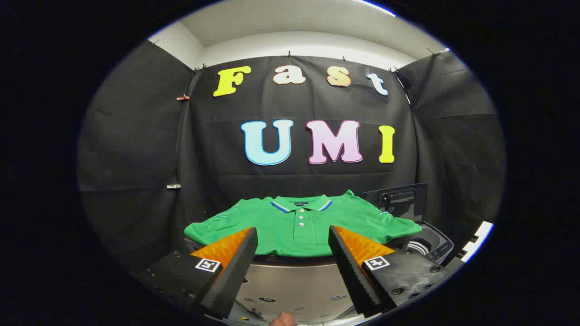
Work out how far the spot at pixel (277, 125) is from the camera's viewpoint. Approx. 34.6 inches
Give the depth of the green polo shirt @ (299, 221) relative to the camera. Approx. 11.0 inches
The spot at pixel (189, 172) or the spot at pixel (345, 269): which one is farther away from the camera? The spot at pixel (189, 172)
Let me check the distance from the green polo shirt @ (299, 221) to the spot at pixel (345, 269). Approx. 8.1 inches
